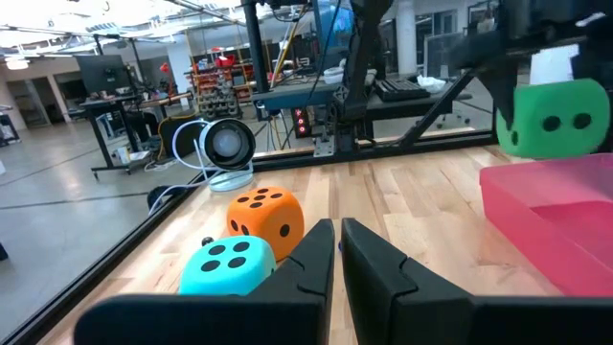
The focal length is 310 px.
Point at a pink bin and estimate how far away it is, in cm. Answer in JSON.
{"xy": [548, 196], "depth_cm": 44.2}
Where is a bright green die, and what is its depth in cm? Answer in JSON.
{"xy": [562, 116], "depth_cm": 31.8}
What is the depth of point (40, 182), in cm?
414.4
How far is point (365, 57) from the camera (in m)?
0.623
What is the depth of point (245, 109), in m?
4.852
